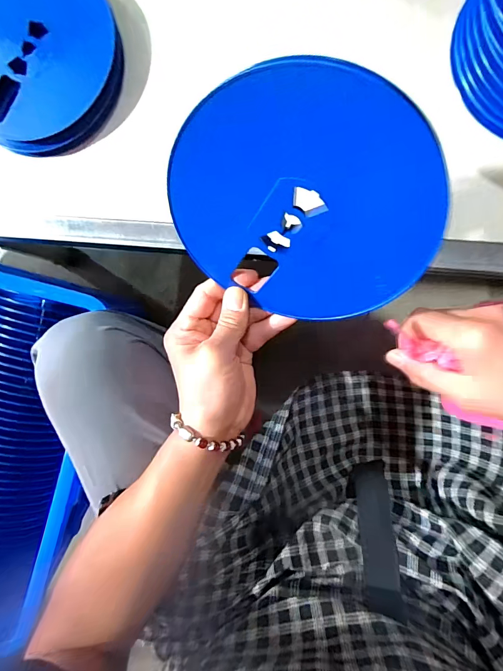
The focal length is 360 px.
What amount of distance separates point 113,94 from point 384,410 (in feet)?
1.535

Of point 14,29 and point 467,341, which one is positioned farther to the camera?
point 14,29

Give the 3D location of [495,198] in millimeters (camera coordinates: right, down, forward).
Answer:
(206, -116, 313)

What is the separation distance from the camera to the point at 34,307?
1.626 ft

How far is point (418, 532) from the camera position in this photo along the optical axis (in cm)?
37.3

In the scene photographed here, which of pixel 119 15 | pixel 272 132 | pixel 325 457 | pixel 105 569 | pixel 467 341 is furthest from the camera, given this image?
pixel 325 457

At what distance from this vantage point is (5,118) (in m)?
0.325

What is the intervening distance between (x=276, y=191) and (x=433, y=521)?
345mm

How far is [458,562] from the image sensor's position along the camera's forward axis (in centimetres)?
34.8

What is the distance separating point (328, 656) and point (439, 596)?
0.453 feet

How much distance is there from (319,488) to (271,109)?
41.3 cm

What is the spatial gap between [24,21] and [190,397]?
0.392m

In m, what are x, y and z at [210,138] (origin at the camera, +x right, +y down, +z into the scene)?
(-0.024, -0.116, 0.205)

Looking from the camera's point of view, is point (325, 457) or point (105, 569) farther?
point (325, 457)

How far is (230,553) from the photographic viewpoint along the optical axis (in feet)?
1.254

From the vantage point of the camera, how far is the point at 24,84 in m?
0.325

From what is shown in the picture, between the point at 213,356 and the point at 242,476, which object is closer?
the point at 213,356

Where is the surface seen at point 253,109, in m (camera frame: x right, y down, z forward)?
(0.001, -0.121, 0.189)

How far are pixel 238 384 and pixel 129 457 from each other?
122mm

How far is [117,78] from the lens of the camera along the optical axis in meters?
0.339

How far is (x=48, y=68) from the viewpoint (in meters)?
0.329

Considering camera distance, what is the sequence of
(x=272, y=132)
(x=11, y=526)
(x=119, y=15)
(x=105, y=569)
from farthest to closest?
(x=11, y=526) > (x=119, y=15) > (x=105, y=569) > (x=272, y=132)

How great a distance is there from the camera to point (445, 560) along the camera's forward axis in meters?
0.348
